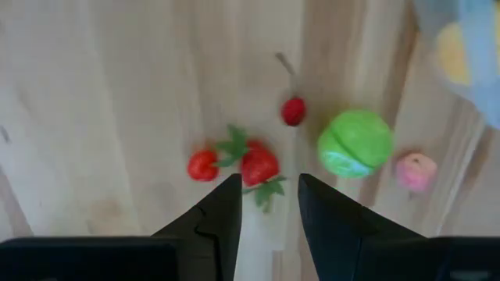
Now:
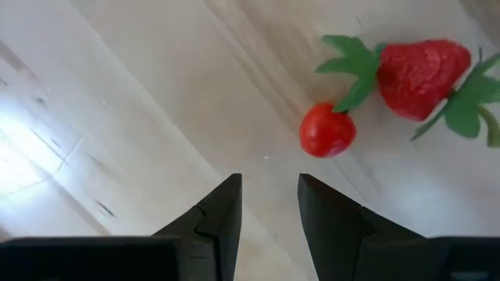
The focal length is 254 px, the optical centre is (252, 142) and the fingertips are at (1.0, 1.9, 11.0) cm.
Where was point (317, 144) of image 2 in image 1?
[194, 174]
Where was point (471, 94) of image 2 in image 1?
[270, 187]
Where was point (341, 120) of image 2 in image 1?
[212, 170]
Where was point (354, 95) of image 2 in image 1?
[225, 162]
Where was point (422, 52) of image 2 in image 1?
[263, 159]
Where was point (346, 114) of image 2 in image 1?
[217, 168]
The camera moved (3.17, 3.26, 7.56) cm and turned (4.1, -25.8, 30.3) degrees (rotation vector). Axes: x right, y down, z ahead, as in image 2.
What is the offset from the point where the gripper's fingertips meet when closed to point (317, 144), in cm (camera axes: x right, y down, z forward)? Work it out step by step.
In image 1: (194, 174)
Lens distortion: small
Without the rotation = (194, 174) rotated by (-4.1, 25.8, -30.3) degrees = (335, 188)
Parallax in y = 188 - 144 = 44 px
Pixels from centre = 188 - 142 = 46 px
Depth = (focal length * move down - pixels from centre * move ahead) / parallax = (254 * 3.26 - 46 * 7.56) / 44 = (828.04 - 347.76) / 44 = 480.28 / 44 = 10.9 cm
Right of the camera = (x - centre x) * depth / focal length = (317 - 252) * 10.9 / 254 = 2.8 cm
Down from the camera = (y - centre y) * depth / focal length = (144 - 142) * 10.9 / 254 = 0.1 cm
From the fingertips = (right, down, depth) - fingertips = (2.8, 0.1, 10.9) - (1.0, 1.9, 11.0) = (1.8, -1.8, -0.1) cm
Would the fingertips close on that exact spot? maybe
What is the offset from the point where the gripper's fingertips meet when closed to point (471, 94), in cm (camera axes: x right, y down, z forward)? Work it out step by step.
In image 1: (270, 187)
Lens distortion: small
Without the rotation = (270, 187) rotated by (-4.1, 25.8, -30.3) degrees = (425, 163)
Parallax in y = 163 - 94 = 69 px
Pixels from centre = 163 - 142 = 21 px
Depth = (focal length * move down - pixels from centre * move ahead) / parallax = (254 * 3.26 - 21 * 7.56) / 69 = (828.04 - 158.76) / 69 = 669.28 / 69 = 9.7 cm
Right of the camera: about 8.5 cm
Down from the camera: about -1.9 cm
From the fingertips = (right, down, depth) - fingertips = (8.5, -1.9, 9.7) - (1.0, 1.9, 11.0) = (7.5, -3.8, -1.3) cm
Would the fingertips close on that exact spot? no
